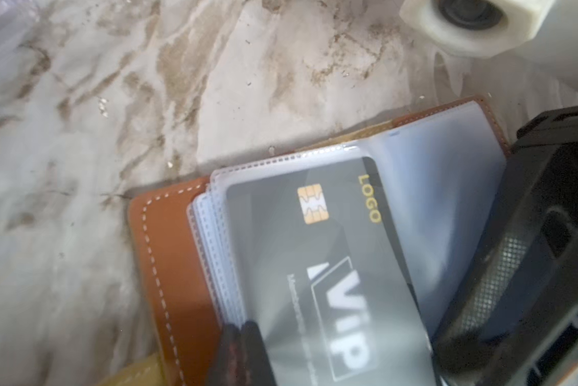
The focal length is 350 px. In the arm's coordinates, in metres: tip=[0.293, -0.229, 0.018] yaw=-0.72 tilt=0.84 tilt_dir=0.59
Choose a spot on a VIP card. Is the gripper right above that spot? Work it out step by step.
VIP card: at (334, 288)
Going straight down, the gripper lands at: (227, 344)
Gap right in the picture ≈ 0.029 m
Gap up in the picture ≈ 0.014 m
Picture right, in the arm's axes = (cos(yaw), sin(yaw)) = (cos(-0.72), sin(-0.72)) = (0.752, -0.659)
Picture up, in the arm's axes = (-sin(yaw), cos(yaw)) = (0.659, 0.752)
Move = gap right × picture right + gap up × picture up = 0.029 × (0.752, -0.659) + 0.014 × (0.659, 0.752) = (0.031, -0.009) m
New position = tip + move = (0.293, -0.229) + (0.031, -0.009) = (0.324, -0.238) m
Distance to move = √(0.031² + (-0.009)²) = 0.032 m
Lined up (within 0.02 m)? 0.032 ≥ 0.02, so no
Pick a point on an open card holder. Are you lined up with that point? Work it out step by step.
Open card holder: at (170, 267)
Going straight down, the gripper lands at: (227, 344)
Gap right in the picture ≈ -0.019 m
Gap up in the picture ≈ 0.020 m
Picture right, in the arm's axes = (cos(yaw), sin(yaw)) = (cos(-0.72), sin(-0.72)) = (0.752, -0.659)
Picture up, in the arm's axes = (-sin(yaw), cos(yaw)) = (0.659, 0.752)
Move = gap right × picture right + gap up × picture up = -0.019 × (0.752, -0.659) + 0.020 × (0.659, 0.752) = (-0.001, 0.028) m
New position = tip + move = (0.293, -0.229) + (-0.001, 0.028) = (0.292, -0.201) m
Distance to move = √((-0.001)² + 0.028²) = 0.028 m
Lined up (within 0.02 m)? 0.028 ≥ 0.02, so no
